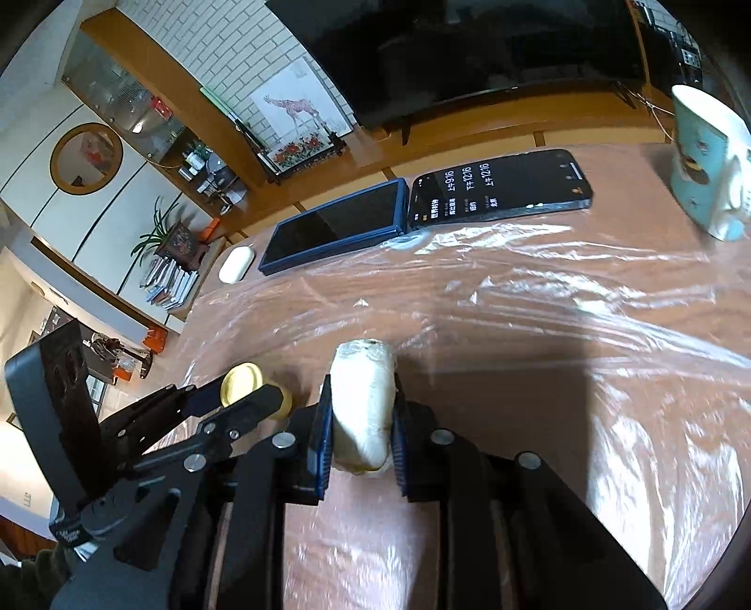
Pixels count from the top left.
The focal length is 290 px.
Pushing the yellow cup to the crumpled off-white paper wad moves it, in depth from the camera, closer
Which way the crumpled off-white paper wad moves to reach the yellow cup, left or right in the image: left.
